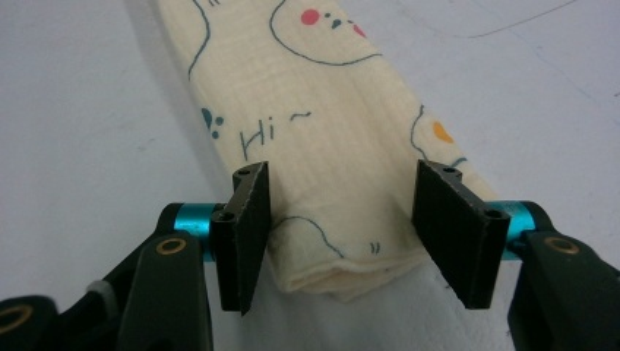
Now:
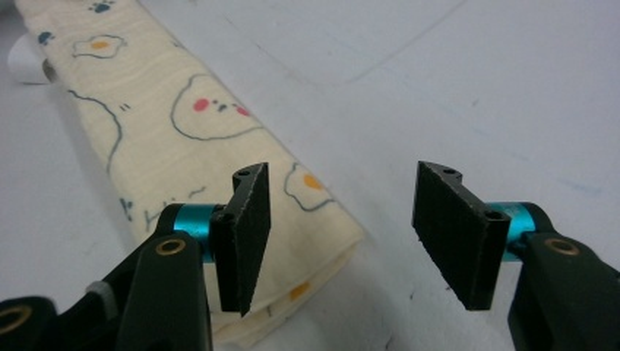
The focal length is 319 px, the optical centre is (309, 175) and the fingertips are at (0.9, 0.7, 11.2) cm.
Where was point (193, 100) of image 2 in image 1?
[300, 9]
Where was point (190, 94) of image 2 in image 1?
[297, 2]
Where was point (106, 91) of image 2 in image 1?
out of view
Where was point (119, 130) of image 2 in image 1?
[207, 27]
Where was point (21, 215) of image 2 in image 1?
[59, 88]
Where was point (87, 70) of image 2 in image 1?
out of view
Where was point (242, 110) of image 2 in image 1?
[359, 30]
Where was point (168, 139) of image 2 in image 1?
[265, 47]
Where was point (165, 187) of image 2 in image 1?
[261, 103]
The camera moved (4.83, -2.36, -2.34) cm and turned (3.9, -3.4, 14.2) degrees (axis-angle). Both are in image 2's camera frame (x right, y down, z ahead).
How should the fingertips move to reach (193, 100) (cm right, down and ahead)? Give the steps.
In image 1: (300, 9)
Lens distortion: small
With the camera's turn undone = (300, 9) rotated by (-3.9, 3.4, -14.2) degrees = (282, 41)
Parallax in x = 282 - 193 = 89 px
Pixels from centre = 282 - 309 = -27 px
Depth = (focal length * move right - pixels from centre * move ahead) / parallax = (319 * 4.83 - (-27) * (-2.34)) / 89 = (1540.77 - 63.18) / 89 = 1477.59 / 89 = 16.6 cm
Right of the camera = (x - centre x) * depth / focal length = (193 - 309) * 16.6 / 319 = -6.0 cm
Down from the camera = (y - centre y) * depth / focal length = (100 - 175) * 16.6 / 319 = -3.9 cm
Offset = (right, down, depth) - fingertips = (-6.0, -3.9, 16.6) - (0.9, 0.7, 11.2) = (-6.9, -4.6, 5.4) cm
Between the fingers? no
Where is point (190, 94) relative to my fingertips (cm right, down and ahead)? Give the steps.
In image 1: (297, 2)
Lens distortion: small
With the camera's turn undone = (297, 2) rotated by (-3.9, 3.4, -14.2) degrees = (278, 35)
Parallax in x = 278 - 190 = 88 px
Pixels from centre = 278 - 309 = -31 px
Depth = (focal length * move right - pixels from centre * move ahead) / parallax = (319 * 4.83 - (-31) * (-2.34)) / 88 = (1540.77 - 72.54) / 88 = 1468.23 / 88 = 16.7 cm
Right of the camera = (x - centre x) * depth / focal length = (190 - 309) * 16.7 / 319 = -6.2 cm
Down from the camera = (y - centre y) * depth / focal length = (94 - 175) * 16.7 / 319 = -4.2 cm
Offset = (right, down, depth) - fingertips = (-6.2, -4.2, 16.7) - (0.9, 0.7, 11.2) = (-7.1, -4.9, 5.5) cm
Between the fingers? no
